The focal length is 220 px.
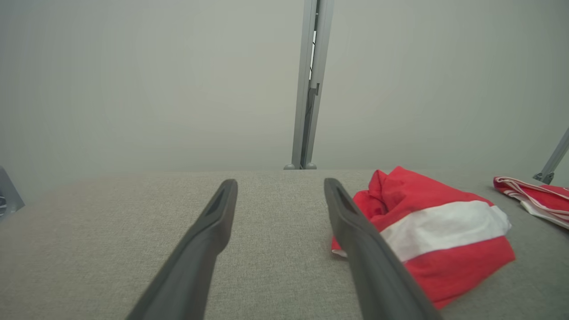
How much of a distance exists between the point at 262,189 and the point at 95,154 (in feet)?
2.056

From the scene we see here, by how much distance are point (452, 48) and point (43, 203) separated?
3.264 feet

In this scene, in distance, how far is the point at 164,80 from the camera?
581 mm

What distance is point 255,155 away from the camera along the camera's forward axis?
2.336 feet

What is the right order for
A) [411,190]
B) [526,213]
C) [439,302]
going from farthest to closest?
[526,213] → [411,190] → [439,302]

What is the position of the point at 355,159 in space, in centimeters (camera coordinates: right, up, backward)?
(25.0, 3.7, -76.5)

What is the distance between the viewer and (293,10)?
1.753ft

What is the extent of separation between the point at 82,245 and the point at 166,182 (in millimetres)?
158

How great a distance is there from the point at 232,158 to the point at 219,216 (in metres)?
0.648

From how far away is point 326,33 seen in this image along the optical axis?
1.879 feet

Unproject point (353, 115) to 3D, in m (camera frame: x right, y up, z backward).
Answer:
(0.218, 0.173, -0.687)

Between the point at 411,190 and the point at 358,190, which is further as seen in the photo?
the point at 358,190

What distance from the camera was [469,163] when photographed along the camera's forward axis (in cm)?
80.9

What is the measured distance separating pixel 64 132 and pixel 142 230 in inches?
24.39

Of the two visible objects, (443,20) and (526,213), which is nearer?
(526,213)

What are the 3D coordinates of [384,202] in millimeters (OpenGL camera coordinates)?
(106, -34, -230)

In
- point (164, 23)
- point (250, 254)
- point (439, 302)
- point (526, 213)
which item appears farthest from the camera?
point (164, 23)

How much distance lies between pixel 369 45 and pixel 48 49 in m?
0.837

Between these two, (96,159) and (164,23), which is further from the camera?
(96,159)

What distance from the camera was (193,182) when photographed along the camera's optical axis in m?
0.385

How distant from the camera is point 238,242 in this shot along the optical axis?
0.249 metres

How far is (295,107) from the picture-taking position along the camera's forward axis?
651 mm

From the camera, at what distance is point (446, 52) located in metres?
0.616
